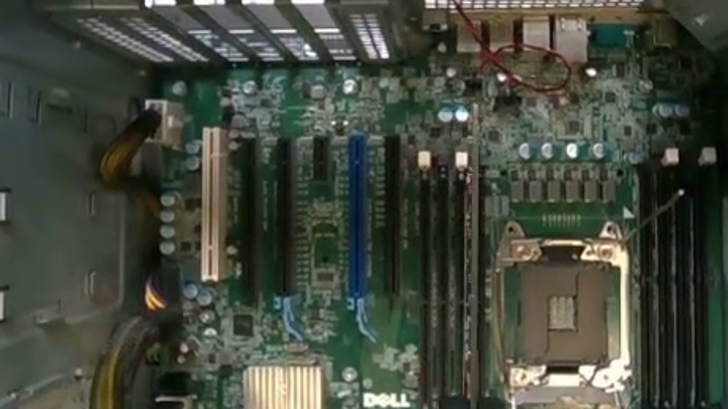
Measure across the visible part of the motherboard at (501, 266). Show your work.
Actual size ≈ 30.7 cm
Opposite edges: (182, 284), (718, 254)
Size in the image = √((718 − 182)² + (284 − 254)²) = 537 px
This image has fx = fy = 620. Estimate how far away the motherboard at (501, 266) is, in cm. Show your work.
Depth = focal length × actual size ÷ size in the image = 620 × 30.7 ÷ 537 = 35.4 cm
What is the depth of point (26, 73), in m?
0.256
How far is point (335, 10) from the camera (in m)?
0.264
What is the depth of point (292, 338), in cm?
36.0
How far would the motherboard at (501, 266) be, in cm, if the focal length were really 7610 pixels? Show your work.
Depth = focal length × actual size ÷ size in the image = 7610 × 30.7 ÷ 537 = 435.1 cm
